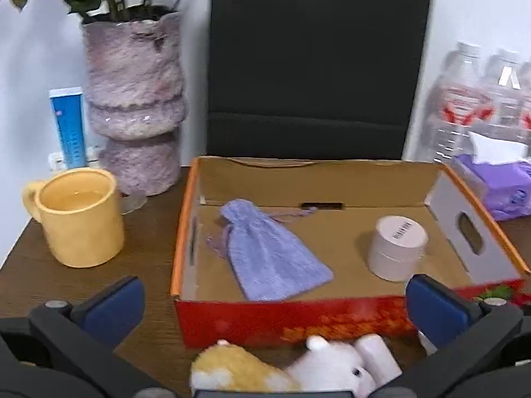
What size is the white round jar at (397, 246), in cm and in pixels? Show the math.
Actual size ~ 7.3 cm
Endpoints: (389, 281), (405, 217)
Size in the image = sqrt((405 - 389)**2 + (281 - 217)**2) = 66 px
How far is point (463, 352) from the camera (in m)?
0.070
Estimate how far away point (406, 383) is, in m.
0.063
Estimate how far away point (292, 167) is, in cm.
50.8
